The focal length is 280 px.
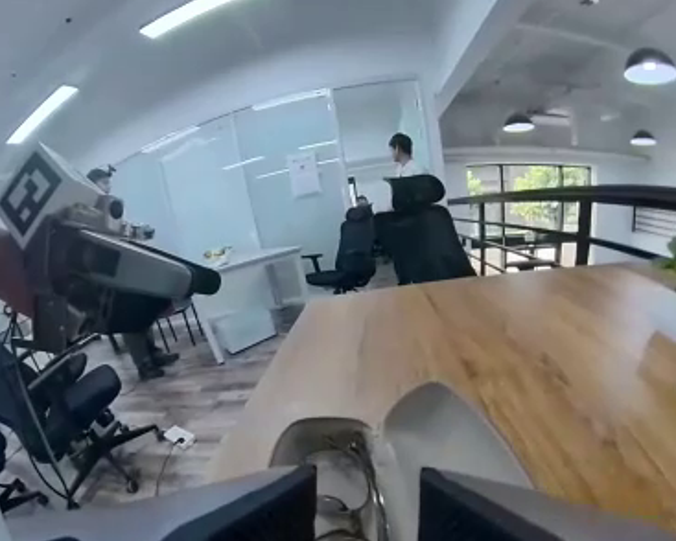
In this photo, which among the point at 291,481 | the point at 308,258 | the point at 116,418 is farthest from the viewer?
the point at 308,258

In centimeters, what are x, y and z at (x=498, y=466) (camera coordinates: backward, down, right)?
(-11.4, 10.6, 8.9)

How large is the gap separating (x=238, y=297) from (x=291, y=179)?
146.4cm

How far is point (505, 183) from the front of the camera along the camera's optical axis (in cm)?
551.3

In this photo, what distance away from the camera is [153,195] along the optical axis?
336.2 cm

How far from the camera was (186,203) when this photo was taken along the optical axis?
3.332 metres

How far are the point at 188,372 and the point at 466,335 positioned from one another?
7.950 feet

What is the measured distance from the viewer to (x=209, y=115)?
3084mm

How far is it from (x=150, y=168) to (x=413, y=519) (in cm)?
428.8

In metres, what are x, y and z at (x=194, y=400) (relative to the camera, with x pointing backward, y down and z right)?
(-1.690, 0.848, -1.020)

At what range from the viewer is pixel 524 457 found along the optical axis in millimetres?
150

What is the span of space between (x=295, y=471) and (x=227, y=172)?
3598 mm

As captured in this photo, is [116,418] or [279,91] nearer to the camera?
[116,418]

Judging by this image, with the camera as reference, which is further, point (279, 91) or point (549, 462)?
point (279, 91)

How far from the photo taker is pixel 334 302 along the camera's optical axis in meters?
0.616

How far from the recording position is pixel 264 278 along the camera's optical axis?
3312 mm

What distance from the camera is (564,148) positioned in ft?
15.672

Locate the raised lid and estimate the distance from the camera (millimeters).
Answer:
(444,431), 162 millimeters
